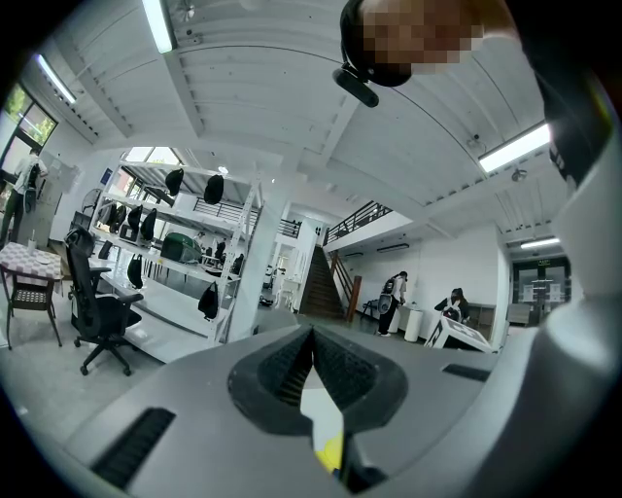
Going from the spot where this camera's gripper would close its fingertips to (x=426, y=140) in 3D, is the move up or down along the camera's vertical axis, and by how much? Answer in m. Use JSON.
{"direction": "up", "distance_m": 1.286}

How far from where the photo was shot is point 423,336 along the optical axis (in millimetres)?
2497

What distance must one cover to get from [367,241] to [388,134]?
9.760 ft

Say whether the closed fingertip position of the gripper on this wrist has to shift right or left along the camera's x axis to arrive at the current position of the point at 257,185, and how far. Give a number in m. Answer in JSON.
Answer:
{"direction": "left", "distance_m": 0.442}

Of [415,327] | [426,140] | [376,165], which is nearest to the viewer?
[426,140]

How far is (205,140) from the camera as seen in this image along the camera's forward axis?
1528mm

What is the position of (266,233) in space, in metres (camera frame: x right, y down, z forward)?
(-0.456, -0.195, 1.544)

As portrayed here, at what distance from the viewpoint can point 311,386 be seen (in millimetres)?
1197

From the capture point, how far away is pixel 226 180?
1094 mm

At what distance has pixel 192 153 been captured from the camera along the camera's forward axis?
423.0 cm

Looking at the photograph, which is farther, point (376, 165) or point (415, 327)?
point (415, 327)

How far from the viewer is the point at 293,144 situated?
1.765m

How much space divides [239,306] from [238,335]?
0.312m

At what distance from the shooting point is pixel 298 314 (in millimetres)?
3315

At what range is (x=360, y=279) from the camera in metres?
3.755

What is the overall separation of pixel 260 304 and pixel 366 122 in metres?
3.841

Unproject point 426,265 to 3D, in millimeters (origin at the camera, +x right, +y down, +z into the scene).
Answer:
(2850, 319, 3014)

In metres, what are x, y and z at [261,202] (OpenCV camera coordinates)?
(-0.538, -0.563, 1.589)

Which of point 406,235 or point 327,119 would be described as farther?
point 406,235

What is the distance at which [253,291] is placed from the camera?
143.8cm

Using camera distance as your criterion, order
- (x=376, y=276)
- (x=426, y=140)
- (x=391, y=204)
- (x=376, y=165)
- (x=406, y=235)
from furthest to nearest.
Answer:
(x=376, y=276) > (x=406, y=235) > (x=391, y=204) > (x=376, y=165) > (x=426, y=140)

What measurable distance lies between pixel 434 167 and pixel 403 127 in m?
0.742

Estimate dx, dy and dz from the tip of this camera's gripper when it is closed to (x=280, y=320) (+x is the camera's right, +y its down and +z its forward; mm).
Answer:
(-318, 691, 1384)

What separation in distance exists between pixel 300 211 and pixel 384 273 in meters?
4.516

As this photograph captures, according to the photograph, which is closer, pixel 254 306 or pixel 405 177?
pixel 254 306

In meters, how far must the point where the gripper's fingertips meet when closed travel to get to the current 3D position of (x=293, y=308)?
3.636

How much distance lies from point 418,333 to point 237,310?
11.480ft
